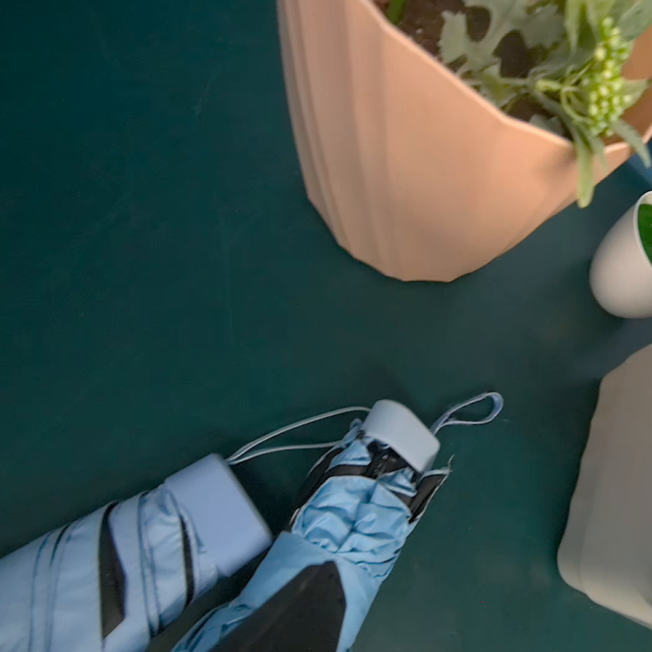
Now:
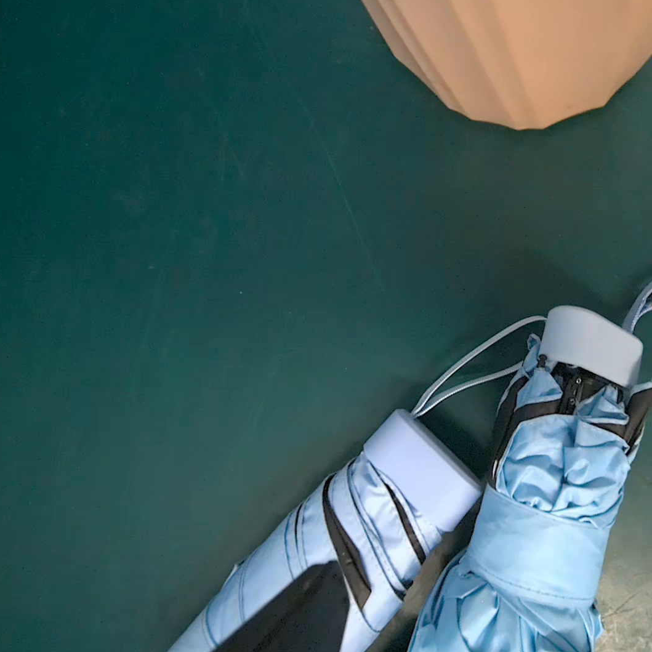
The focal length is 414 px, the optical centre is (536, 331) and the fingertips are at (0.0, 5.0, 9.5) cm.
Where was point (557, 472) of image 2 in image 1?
[349, 522]
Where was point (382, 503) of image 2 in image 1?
[169, 533]
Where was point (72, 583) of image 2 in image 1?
out of view
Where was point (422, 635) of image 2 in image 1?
out of view
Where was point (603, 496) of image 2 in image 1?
[381, 547]
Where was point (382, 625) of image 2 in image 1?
out of view
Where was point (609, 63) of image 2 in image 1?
[456, 256]
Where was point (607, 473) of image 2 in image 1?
[389, 530]
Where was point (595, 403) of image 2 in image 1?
[394, 477]
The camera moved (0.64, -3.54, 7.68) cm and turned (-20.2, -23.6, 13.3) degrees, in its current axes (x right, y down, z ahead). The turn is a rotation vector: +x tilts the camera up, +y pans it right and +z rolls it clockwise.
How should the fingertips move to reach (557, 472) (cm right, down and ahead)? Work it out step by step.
Same point in image 1: (349, 522)
Lens distortion: small
With the camera's turn undone = (349, 522) rotated by (20.2, 23.6, -13.3) degrees = (564, 369)
Disparity in y = 369 - 472 = -103 px
Pixels from centre = 369 - 331 = 38 px
Depth = (focal length * move down - pixels from centre * move ahead) / disparity = (414 * (-3.54) - 38 * 7.68) / (-103) = (-1465.56 - 291.84) / (-103) = -1757.4 / (-103) = 17.1 cm
Right of the camera: about 0.9 cm
Down from the camera: about 5.4 cm
From the fingertips = (right, down, depth) - fingertips = (0.9, 5.4, 17.1) - (0.0, 5.0, 9.5) = (0.9, 0.4, 7.6) cm
Between the fingers? no
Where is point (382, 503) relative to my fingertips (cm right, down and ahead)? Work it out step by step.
Same point in image 1: (169, 533)
Lens distortion: small
With the camera's turn undone = (169, 533) rotated by (20.2, 23.6, -13.3) degrees = (446, 391)
Disparity in y = 391 - 503 = -112 px
Pixels from centre = 391 - 331 = 60 px
Depth = (focal length * move down - pixels from centre * move ahead) / disparity = (414 * (-3.54) - 60 * 7.68) / (-112) = (-1465.56 - 460.8) / (-112) = -1926.36 / (-112) = 17.2 cm
Right of the camera: about -6.4 cm
Down from the camera: about 6.7 cm
From the fingertips = (right, down, depth) - fingertips = (-6.4, 6.7, 17.2) - (0.0, 5.0, 9.5) = (-6.4, 1.7, 7.7) cm
Between the fingers? no
